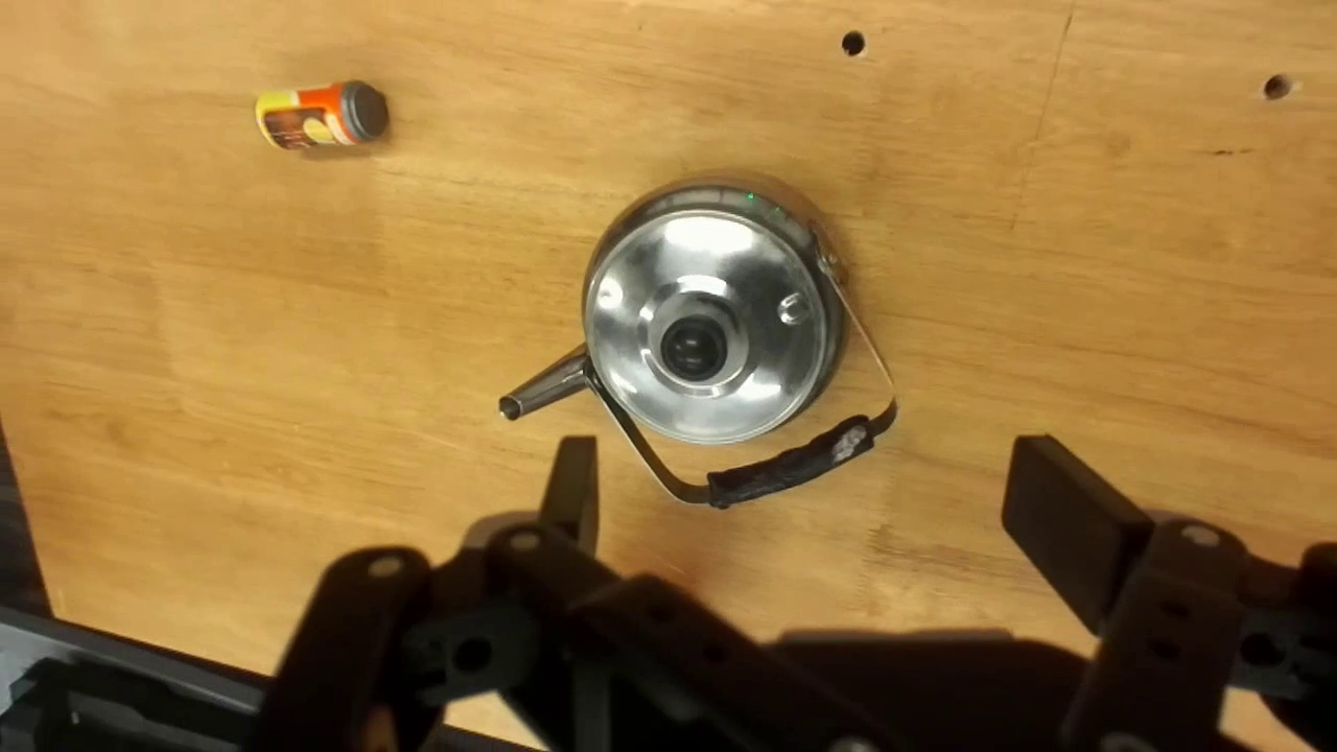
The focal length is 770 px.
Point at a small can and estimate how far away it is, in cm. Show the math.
Location: (336, 116)
Edges: (259, 125), (386, 108)
Apparent size = √((386 − 259)² + (125 − 108)²) = 128 px
Physical size ≈ 6.0 cm
Depth = focal length × physical size ÷ apparent size = 770 × 6.0 ÷ 128 = 36.1 cm
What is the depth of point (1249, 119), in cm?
29.8
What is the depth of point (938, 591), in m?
0.409
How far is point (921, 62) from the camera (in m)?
0.318
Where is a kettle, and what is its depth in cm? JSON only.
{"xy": [717, 301], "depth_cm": 28.9}
